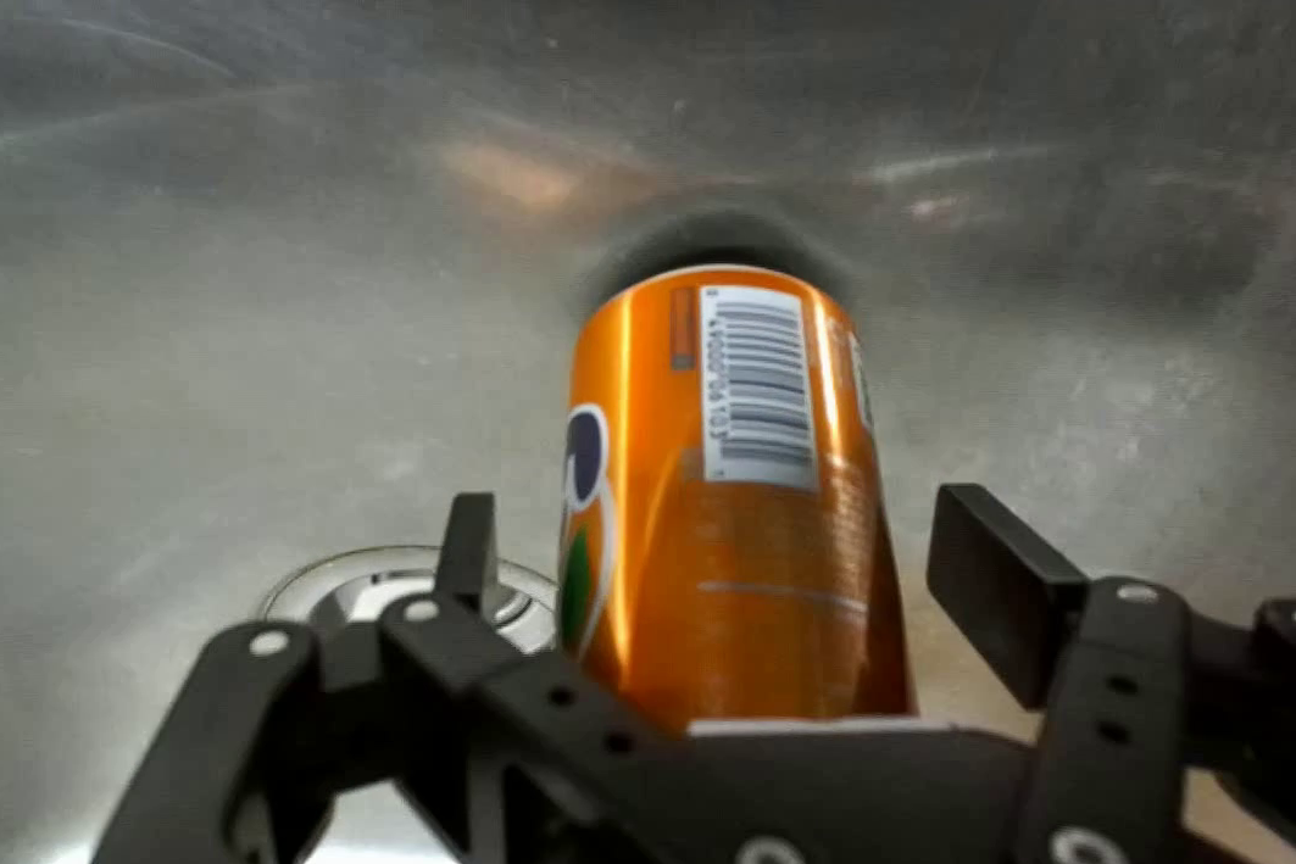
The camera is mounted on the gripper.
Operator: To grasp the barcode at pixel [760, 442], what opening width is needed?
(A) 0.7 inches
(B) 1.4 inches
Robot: A
